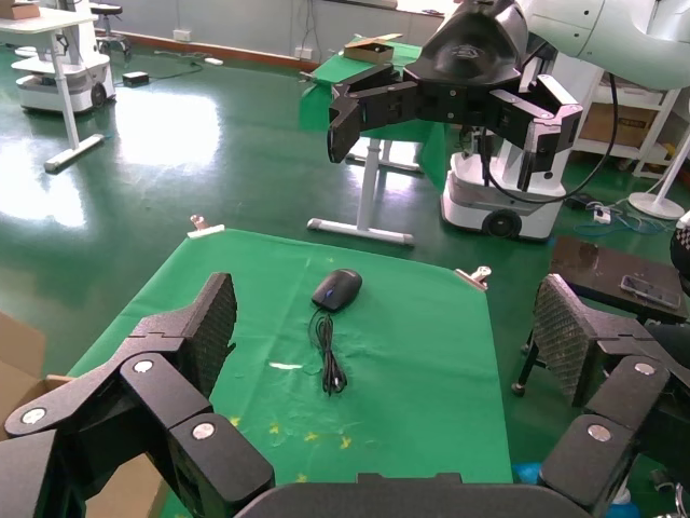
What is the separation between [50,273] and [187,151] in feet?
3.854

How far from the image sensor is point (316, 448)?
55.5 centimetres

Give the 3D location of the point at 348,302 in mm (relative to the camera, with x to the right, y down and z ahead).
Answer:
(7, 72, 770)

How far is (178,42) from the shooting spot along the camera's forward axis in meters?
4.366

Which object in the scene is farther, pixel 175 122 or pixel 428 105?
pixel 175 122

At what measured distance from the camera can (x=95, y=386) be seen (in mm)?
102

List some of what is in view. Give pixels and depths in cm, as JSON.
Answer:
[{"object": "black mouse", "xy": [337, 288], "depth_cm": 76.1}]

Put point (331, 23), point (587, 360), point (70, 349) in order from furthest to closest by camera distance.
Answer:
point (331, 23), point (70, 349), point (587, 360)

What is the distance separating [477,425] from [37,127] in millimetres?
3127

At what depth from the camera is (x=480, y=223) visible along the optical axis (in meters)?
2.228

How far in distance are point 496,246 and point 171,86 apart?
2823 millimetres

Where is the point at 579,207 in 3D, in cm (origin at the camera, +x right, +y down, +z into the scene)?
(129.8, -28.3, 255.7)

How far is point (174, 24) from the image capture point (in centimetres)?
428.1

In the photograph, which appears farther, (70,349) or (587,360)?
(70,349)

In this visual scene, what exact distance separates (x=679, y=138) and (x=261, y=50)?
11.179 ft

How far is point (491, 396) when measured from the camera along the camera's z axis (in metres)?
0.634

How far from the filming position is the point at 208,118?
124.75 inches

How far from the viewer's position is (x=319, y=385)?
0.630 metres
